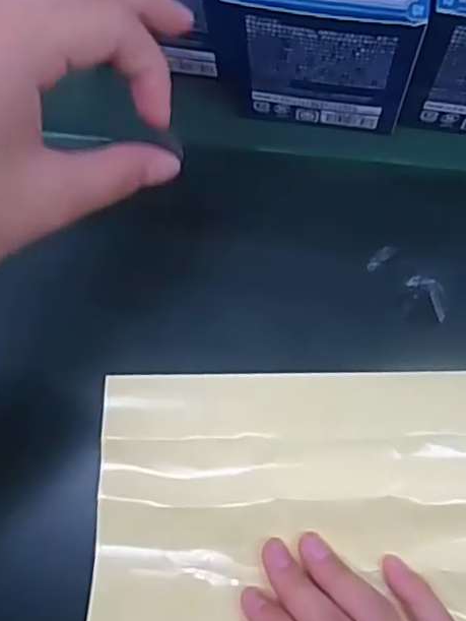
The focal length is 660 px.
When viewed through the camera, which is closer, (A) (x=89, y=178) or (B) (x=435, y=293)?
(A) (x=89, y=178)

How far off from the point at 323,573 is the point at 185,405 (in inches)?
3.73

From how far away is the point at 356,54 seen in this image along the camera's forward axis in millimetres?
262

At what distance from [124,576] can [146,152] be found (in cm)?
18.2

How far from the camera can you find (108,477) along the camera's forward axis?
30.1cm

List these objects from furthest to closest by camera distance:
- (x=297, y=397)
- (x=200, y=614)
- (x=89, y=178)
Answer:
(x=297, y=397) > (x=200, y=614) > (x=89, y=178)

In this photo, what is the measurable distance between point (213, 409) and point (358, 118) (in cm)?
15.8

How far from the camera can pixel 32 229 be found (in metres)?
0.187

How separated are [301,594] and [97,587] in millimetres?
85

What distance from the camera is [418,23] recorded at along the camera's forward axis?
238 millimetres

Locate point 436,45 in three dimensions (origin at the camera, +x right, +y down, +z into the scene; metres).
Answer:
(0.083, -0.108, 0.256)

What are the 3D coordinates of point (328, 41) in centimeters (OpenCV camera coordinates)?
(3.8, -10.9, 25.6)

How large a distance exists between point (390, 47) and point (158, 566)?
23.8 cm

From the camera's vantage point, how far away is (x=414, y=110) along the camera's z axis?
1.008ft

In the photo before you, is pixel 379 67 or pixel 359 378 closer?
pixel 379 67

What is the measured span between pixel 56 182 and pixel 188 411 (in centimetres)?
15.4

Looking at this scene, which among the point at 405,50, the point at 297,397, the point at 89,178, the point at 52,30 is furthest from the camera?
the point at 297,397

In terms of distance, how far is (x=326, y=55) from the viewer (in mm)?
266

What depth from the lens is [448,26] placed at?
0.806ft

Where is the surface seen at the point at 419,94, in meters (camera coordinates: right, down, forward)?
(0.087, -0.101, 0.293)

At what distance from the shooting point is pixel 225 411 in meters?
0.318

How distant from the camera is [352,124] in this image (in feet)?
1.042

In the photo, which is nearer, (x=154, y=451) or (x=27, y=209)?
(x=27, y=209)
